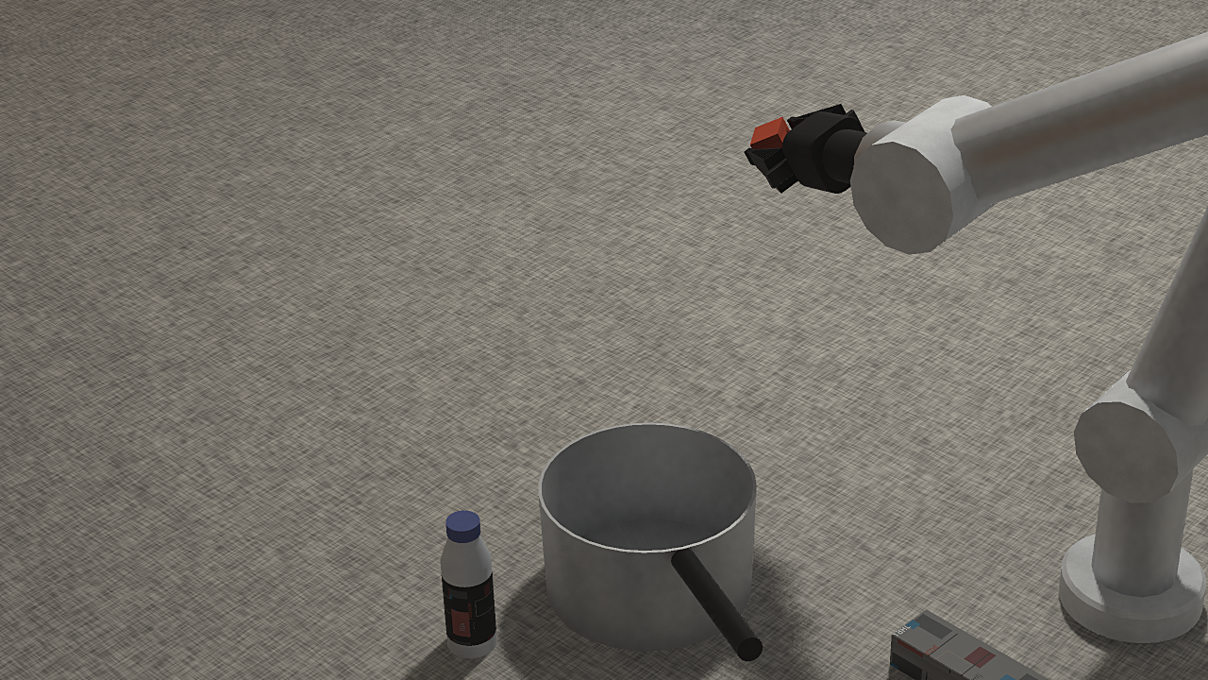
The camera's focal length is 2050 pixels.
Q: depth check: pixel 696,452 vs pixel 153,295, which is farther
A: Pixel 153,295
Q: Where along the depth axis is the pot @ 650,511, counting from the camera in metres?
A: 2.01 meters
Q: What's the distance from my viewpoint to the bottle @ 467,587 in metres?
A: 1.81 meters
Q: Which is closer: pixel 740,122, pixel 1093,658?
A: Pixel 1093,658
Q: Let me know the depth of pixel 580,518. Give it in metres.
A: 1.99 meters
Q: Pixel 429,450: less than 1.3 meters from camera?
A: Nope
